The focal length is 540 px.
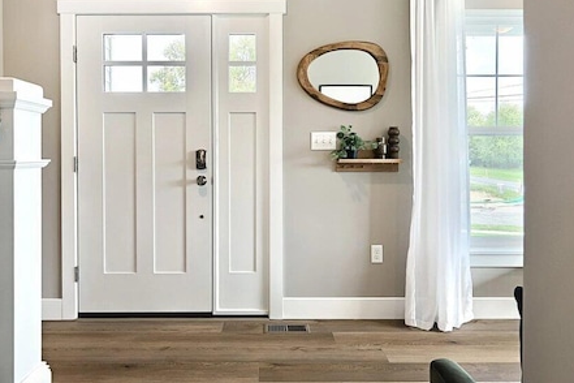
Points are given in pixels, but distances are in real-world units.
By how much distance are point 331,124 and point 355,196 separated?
19.8 inches

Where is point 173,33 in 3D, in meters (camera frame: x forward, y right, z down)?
(3.51, -0.75, -1.05)

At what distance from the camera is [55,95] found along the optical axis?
3518 millimetres

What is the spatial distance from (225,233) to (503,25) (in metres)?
2.30

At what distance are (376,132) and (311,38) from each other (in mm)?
753

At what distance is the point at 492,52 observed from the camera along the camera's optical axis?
3.57m

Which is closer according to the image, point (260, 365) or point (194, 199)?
point (260, 365)

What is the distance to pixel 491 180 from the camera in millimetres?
3643

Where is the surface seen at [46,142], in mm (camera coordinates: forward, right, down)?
(3542, -1593, -324)

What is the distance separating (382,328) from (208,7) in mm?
2327

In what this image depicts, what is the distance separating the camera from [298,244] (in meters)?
3.62

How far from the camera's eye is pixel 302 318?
11.9ft

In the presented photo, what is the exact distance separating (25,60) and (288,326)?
7.97 ft

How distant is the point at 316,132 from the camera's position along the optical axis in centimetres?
357

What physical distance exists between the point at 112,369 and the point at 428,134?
227cm

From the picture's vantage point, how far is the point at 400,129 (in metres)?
3.58

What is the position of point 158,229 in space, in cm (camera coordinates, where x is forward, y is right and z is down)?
(361, -86, 25)

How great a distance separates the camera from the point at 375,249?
361cm

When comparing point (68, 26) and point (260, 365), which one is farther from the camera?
point (68, 26)

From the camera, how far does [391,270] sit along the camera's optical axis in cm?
363
